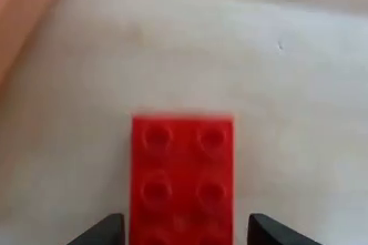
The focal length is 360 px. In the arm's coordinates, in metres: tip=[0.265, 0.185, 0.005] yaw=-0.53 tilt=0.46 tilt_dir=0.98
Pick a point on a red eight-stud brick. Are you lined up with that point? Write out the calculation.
Red eight-stud brick: at (182, 222)
Spot straight below the gripper: (190, 231)
Error right in the image ≈ -0.002 m
Error up in the image ≈ 0.003 m
Image right, in the arm's axes = (cos(yaw), sin(yaw)) = (cos(-0.53), sin(-0.53)) = (0.863, -0.506)
Image up, in the arm's axes = (-sin(yaw), cos(yaw)) = (0.506, 0.863)
Move = error right × image right + error up × image up = -0.002 × (0.863, -0.506) + 0.003 × (0.506, 0.863) = (0.000, 0.004) m
Target = tip + move = (0.265, 0.185) + (0.000, 0.004) = (0.265, 0.189) m
Length of the move = √(0.000² + 0.004²) = 0.004 m
Lined up (within 0.02 m)? 0.004 < 0.02, so yes
